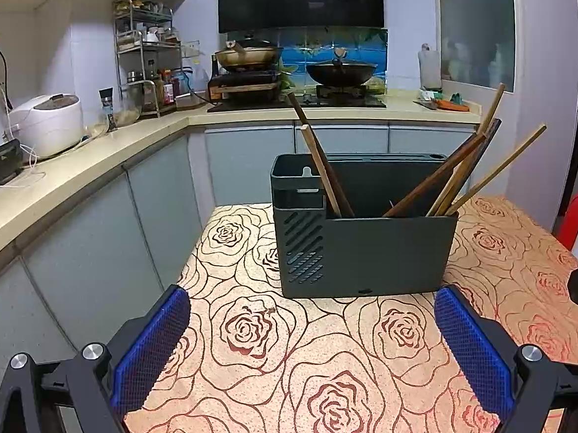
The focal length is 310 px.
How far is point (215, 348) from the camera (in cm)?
29.4
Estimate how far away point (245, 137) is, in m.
1.16
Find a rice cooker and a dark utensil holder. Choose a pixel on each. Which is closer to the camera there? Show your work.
Rice cooker: pixel (53, 123), depth ≈ 69.0 cm
Dark utensil holder: pixel (369, 255), depth ≈ 33.7 cm
Comparison: 33.7 < 69.0
Answer: dark utensil holder
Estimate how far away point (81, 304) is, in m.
0.53
